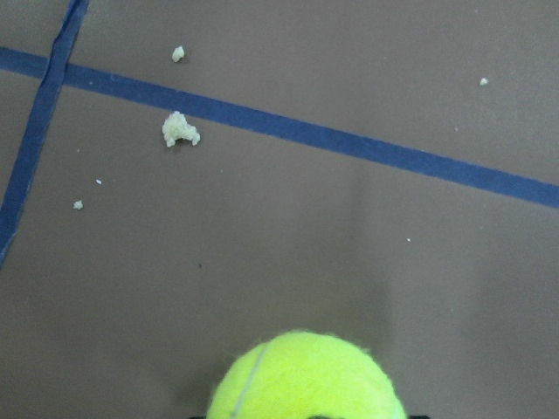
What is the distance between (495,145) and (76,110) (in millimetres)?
194

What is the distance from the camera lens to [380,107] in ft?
0.613

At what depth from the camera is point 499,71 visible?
19.1 centimetres

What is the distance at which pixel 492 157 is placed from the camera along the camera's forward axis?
0.187 m

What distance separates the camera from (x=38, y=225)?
183 mm

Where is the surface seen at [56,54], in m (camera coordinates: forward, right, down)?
(0.188, -0.104, -0.073)

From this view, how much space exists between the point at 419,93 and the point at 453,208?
2.18 inches

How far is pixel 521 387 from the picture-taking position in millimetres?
181

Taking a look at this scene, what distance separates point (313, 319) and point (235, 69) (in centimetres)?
12.0

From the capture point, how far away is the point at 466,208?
18.6 centimetres

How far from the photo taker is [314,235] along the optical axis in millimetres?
183

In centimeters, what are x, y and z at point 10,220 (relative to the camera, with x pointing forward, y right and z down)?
(18.3, -12.2, 0.4)

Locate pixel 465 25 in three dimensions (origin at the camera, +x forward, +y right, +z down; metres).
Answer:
(0.192, 0.089, -0.088)

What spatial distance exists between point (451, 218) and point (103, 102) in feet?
0.552

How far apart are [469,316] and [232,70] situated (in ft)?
0.511

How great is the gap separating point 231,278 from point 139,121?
83mm

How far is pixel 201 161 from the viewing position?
18.4 centimetres

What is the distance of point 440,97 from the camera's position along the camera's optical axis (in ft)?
0.620
